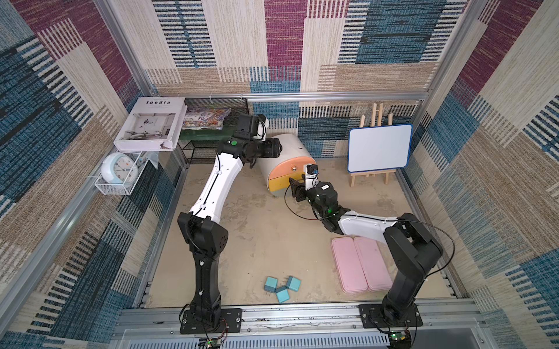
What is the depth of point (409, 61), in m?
0.87
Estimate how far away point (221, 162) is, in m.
0.57
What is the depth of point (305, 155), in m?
0.94
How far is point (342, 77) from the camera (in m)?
0.92
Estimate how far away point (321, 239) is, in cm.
93.6
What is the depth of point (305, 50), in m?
0.83
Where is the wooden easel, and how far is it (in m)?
(380, 106), 0.971 m
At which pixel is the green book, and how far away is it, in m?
(234, 134), 0.649 m
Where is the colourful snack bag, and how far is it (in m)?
(195, 118), 0.857 m
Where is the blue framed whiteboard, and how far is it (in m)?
(385, 146), 1.024 m
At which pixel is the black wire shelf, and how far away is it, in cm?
(192, 151), 116.8 cm
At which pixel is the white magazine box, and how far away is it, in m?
(157, 121), 0.775 m
